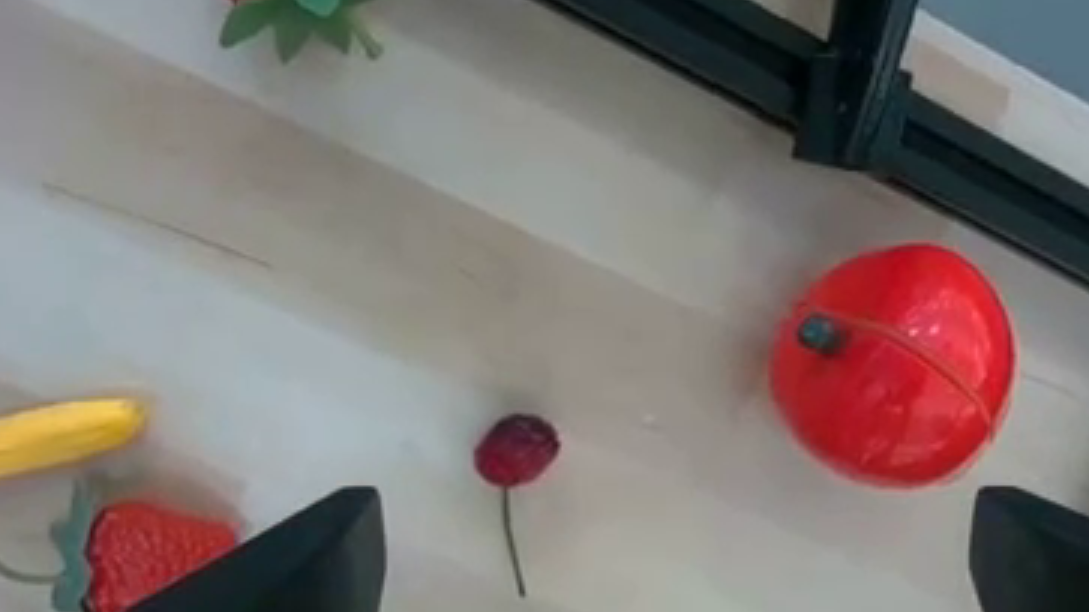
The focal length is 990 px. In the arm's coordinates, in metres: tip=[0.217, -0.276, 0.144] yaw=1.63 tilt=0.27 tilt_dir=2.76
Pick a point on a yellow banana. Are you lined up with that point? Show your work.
Yellow banana: pixel (1, 451)
Spot straight below the gripper: (584, 366)
Gap right in the image ≈ -0.141 m
Gap up in the image ≈ -0.017 m
Image right, in the arm's axes = (cos(yaw), sin(yaw)) = (cos(1.63), sin(1.63)) = (-0.059, 0.998)
Image up, in the arm's axes = (-sin(yaw), cos(yaw)) = (-0.998, -0.059)
Move = gap right × image right + gap up × image up = -0.141 × (-0.059, 0.998) + (-0.017) × (-0.998, -0.059) = (0.025, -0.140) m
New position = tip + move = (0.217, -0.276) + (0.025, -0.140) = (0.242, -0.416) m
Distance to move = √(0.025² + (-0.140)²) = 0.142 m
Lined up (within 0.02 m)? 0.142 ≥ 0.02, so no
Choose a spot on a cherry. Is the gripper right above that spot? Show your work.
Cherry: pixel (517, 451)
Spot straight below the gripper: (584, 366)
Gap right in the image ≈ -0.018 m
Gap up in the image ≈ -0.018 m
Image right, in the arm's axes = (cos(yaw), sin(yaw)) = (cos(1.63), sin(1.63)) = (-0.059, 0.998)
Image up, in the arm's axes = (-sin(yaw), cos(yaw)) = (-0.998, -0.059)
Move = gap right × image right + gap up × image up = -0.018 × (-0.059, 0.998) + (-0.018) × (-0.998, -0.059) = (0.019, -0.017) m
New position = tip + move = (0.217, -0.276) + (0.019, -0.017) = (0.236, -0.293) m
Distance to move = √(0.019² + (-0.017)²) = 0.025 m
Lined up (within 0.02 m)? 0.025 ≥ 0.02, so no
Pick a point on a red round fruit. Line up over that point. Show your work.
Red round fruit: pixel (892, 364)
Spot straight below the gripper: (584, 366)
Gap right in the image ≈ 0.065 m
Gap up in the image ≈ 0.005 m
Image right, in the arm's axes = (cos(yaw), sin(yaw)) = (cos(1.63), sin(1.63)) = (-0.059, 0.998)
Image up, in the arm's axes = (-sin(yaw), cos(yaw)) = (-0.998, -0.059)
Move = gap right × image right + gap up × image up = 0.065 × (-0.059, 0.998) + 0.005 × (-0.998, -0.059) = (-0.009, 0.065) m
New position = tip + move = (0.217, -0.276) + (-0.009, 0.065) = (0.208, -0.211) m
Distance to move = √((-0.009)² + 0.065²) = 0.066 m
Already lined up (within 0.02 m)? 0.066 ≥ 0.02, so no
